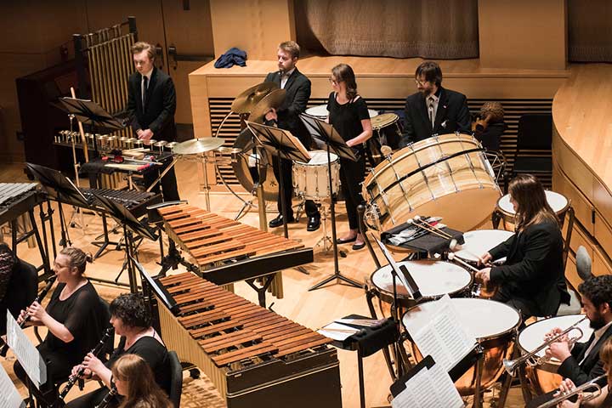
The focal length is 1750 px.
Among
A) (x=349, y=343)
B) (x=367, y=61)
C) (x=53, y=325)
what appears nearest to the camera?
(x=349, y=343)

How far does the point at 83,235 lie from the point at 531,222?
6100mm

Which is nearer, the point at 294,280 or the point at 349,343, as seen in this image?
the point at 349,343

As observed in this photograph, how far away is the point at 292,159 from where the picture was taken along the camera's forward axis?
11.4 meters

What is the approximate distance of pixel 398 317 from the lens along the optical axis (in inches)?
324

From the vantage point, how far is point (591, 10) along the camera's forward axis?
1454cm

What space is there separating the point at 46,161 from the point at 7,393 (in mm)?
9384

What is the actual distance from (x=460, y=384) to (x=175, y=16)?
10.6 m

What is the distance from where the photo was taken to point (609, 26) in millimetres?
14499

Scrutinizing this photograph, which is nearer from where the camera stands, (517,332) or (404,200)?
(517,332)

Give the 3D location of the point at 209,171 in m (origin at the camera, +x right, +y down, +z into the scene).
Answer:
(-0.86, -0.29, 15.63)

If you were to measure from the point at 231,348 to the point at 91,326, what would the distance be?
1.19m

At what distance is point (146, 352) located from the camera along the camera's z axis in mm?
7772

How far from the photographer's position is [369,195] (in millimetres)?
10663

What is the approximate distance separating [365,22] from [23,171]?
3.91 meters

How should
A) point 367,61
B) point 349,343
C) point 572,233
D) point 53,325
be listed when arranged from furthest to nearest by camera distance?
1. point 367,61
2. point 572,233
3. point 53,325
4. point 349,343

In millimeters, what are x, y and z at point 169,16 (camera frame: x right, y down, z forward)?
(-1389, -1909, 17788)

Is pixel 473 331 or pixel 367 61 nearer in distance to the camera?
pixel 473 331

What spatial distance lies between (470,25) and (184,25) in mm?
3667

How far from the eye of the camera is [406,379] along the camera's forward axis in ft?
21.2

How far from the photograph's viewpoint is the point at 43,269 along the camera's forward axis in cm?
1268

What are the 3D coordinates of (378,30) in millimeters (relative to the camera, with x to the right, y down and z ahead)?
(658, -1574, 15813)

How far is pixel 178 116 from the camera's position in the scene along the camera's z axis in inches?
725
